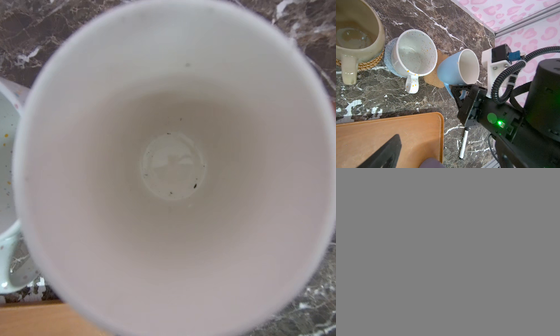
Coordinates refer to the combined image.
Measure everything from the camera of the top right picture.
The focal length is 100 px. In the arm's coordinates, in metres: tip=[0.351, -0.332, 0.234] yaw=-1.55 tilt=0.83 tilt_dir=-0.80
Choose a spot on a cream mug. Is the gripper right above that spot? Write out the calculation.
Cream mug: at (345, 30)
Going straight down, the gripper lands at: (394, 108)
Error right in the image ≈ -0.100 m
Error up in the image ≈ 0.167 m
Image right, in the arm's axes = (cos(yaw), sin(yaw)) = (cos(-1.55), sin(-1.55)) = (0.021, -1.000)
Image up, in the arm's axes = (-sin(yaw), cos(yaw)) = (1.000, 0.021)
Move = error right * image right + error up * image up = -0.100 * (0.021, -1.000) + 0.167 * (1.000, 0.021) = (0.165, 0.104) m
Target = tip + move = (0.351, -0.332) + (0.165, 0.104) = (0.516, -0.228) m
Distance to move = sqrt(0.165^2 + 0.104^2) = 0.195 m
Lined up (within 0.02 m)? 0.195 >= 0.02, so no
